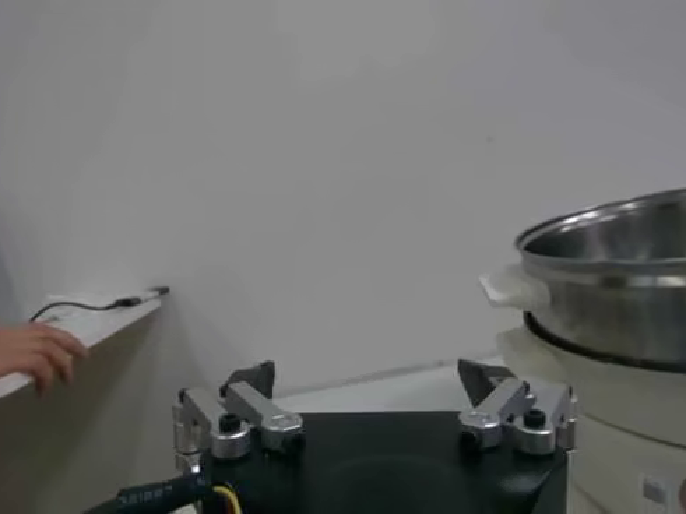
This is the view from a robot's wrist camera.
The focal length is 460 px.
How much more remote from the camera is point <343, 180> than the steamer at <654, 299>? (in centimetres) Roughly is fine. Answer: About 42 cm
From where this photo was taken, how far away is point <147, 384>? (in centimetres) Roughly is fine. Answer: About 81 cm
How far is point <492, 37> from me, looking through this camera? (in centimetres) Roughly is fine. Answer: About 65 cm
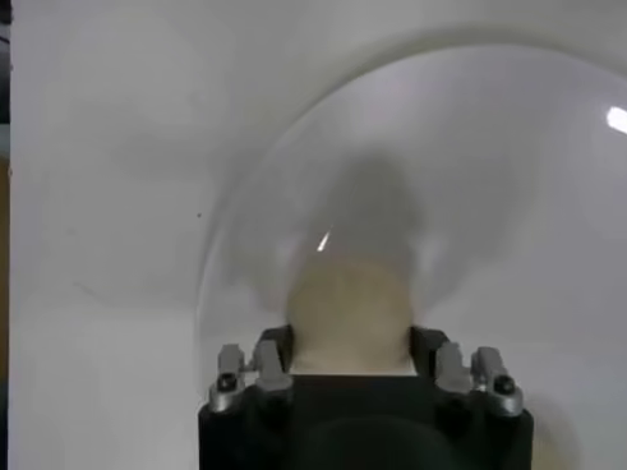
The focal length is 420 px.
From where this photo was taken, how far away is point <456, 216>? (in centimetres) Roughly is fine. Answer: About 24 cm
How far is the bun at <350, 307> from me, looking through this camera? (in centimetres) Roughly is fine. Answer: About 23 cm
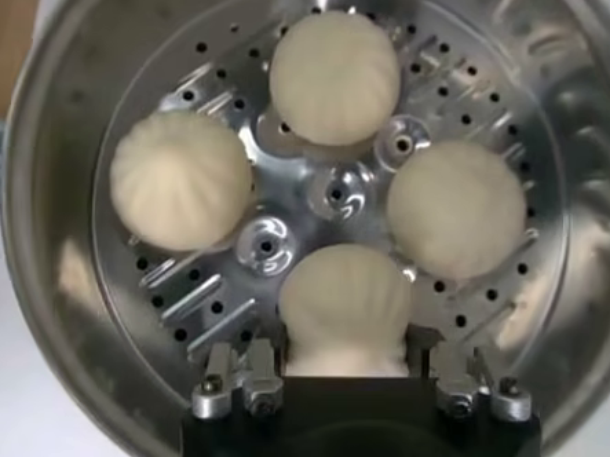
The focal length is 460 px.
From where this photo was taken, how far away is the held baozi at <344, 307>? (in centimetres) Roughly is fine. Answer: About 23 cm
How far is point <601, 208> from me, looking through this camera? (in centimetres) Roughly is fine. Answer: About 23 cm
